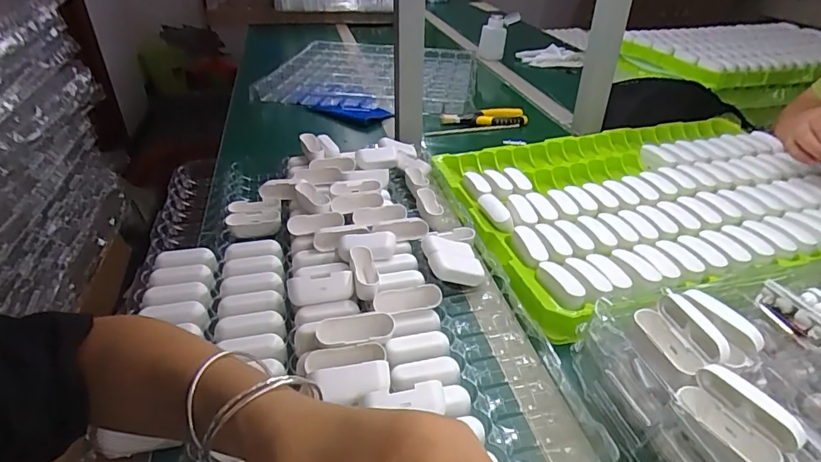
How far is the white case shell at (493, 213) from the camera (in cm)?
61.2
